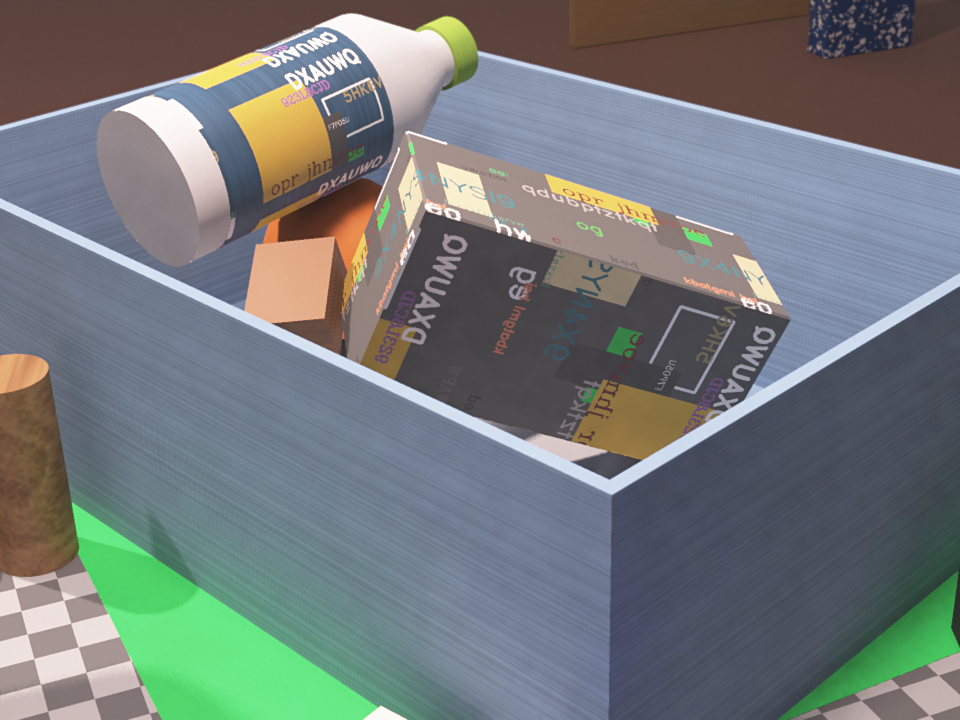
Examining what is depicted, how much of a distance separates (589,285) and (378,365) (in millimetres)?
77

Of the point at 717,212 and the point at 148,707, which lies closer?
the point at 148,707

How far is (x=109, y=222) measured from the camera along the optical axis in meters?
0.697

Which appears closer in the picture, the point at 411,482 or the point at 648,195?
the point at 411,482

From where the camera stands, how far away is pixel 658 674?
41.9cm

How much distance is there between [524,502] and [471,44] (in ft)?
1.090

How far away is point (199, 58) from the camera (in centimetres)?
344.9

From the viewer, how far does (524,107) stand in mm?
717

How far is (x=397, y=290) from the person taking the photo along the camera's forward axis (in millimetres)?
515

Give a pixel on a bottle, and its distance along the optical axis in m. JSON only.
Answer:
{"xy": [273, 130], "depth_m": 0.597}

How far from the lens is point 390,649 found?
1.554ft

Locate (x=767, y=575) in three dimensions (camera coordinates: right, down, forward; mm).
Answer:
(83, 63, 447)

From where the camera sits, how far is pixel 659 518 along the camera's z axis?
395 mm

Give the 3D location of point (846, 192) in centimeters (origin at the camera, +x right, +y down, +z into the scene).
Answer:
(14.4, -6.6, 60.5)

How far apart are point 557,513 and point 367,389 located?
73 millimetres

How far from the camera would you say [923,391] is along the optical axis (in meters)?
0.484

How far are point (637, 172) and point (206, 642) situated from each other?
0.288 metres

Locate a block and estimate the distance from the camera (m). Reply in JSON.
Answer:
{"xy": [300, 289], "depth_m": 0.557}

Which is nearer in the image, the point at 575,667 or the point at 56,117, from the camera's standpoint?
the point at 575,667
